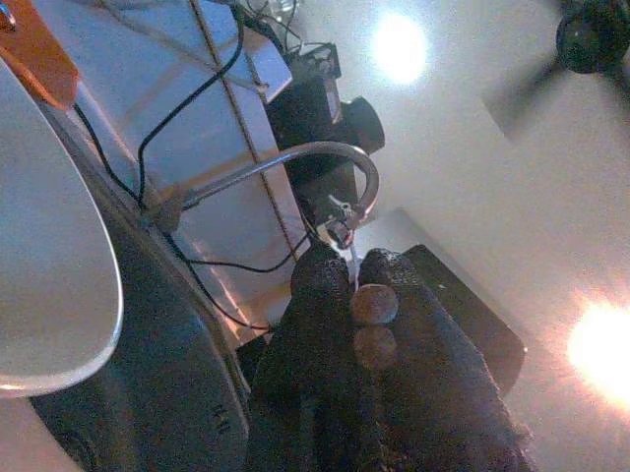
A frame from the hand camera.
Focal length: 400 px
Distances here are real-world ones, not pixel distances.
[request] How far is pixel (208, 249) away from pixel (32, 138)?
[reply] 21.8in
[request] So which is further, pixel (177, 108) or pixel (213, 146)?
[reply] pixel (213, 146)
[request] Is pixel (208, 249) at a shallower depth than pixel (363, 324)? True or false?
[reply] false
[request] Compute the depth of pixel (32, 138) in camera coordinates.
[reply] 6.6in
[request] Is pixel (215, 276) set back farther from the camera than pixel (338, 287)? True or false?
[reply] true
